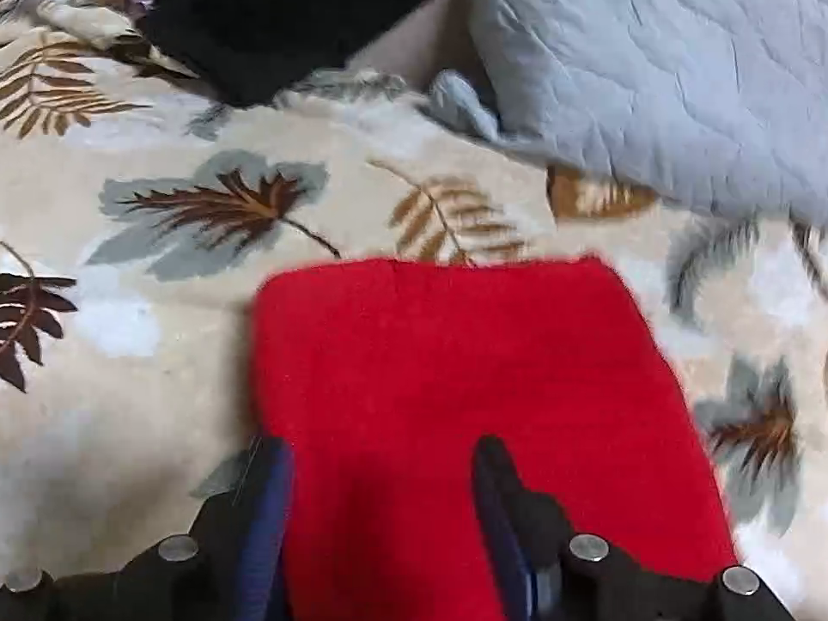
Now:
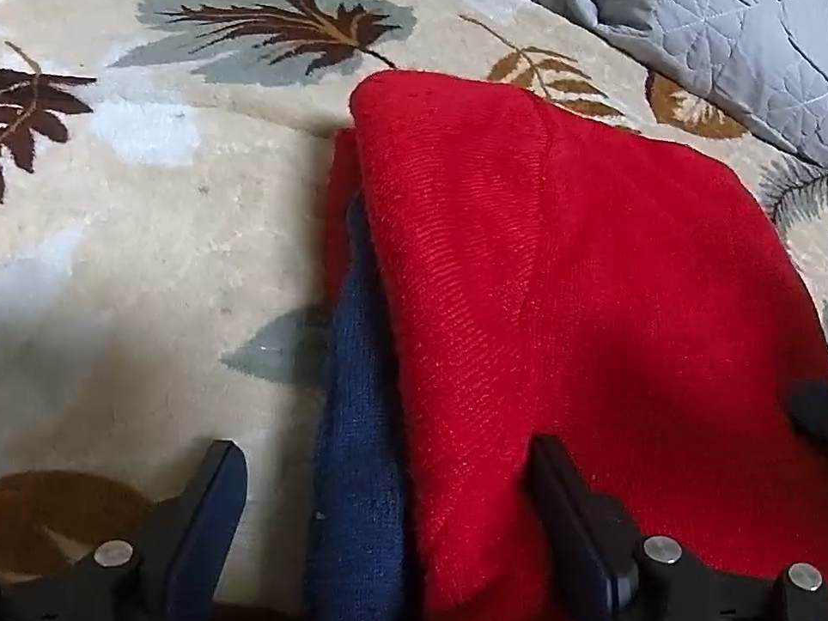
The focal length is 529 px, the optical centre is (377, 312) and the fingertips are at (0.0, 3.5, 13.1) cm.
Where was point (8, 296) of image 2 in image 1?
[43, 461]
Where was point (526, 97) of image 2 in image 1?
[389, 266]
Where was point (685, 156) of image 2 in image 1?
[554, 270]
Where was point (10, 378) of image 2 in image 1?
[54, 517]
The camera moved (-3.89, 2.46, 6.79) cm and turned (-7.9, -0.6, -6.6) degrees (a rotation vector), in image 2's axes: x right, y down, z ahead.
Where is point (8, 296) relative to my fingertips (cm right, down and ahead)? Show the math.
Match in image 1: (43, 461)
Lens distortion: too large to triangulate
Depth ≈ 12.2 cm
Right of the camera ≈ -10.4 cm
Down from the camera ≈ -0.5 cm
From the fingertips = (right, down, depth) - fingertips = (-10.4, -0.5, 12.2) - (0.0, 3.5, 13.1) = (-10.4, -4.0, -0.9) cm
Is that point where the fingertips would close? no
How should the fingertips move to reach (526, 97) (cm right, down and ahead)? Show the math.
Match in image 1: (389, 266)
Lens distortion: too large to triangulate
Depth ≈ 16.6 cm
Right of the camera ≈ 5.1 cm
Down from the camera ≈ -7.4 cm
From the fingertips = (right, down, depth) - fingertips = (5.1, -7.4, 16.6) - (0.0, 3.5, 13.1) = (5.1, -10.9, 3.5) cm
Is that point where the fingertips would close? no
